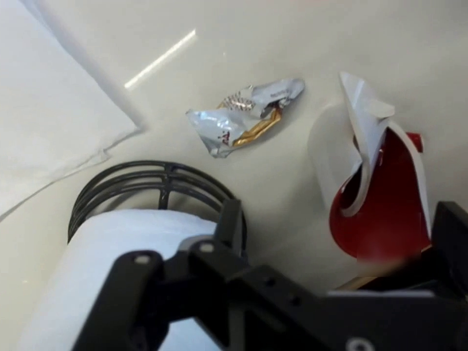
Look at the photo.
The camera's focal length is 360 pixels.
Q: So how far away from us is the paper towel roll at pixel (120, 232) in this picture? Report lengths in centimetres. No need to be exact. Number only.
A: 26
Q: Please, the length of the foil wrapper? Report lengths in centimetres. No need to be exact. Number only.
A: 8
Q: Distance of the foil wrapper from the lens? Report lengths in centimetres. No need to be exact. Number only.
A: 27
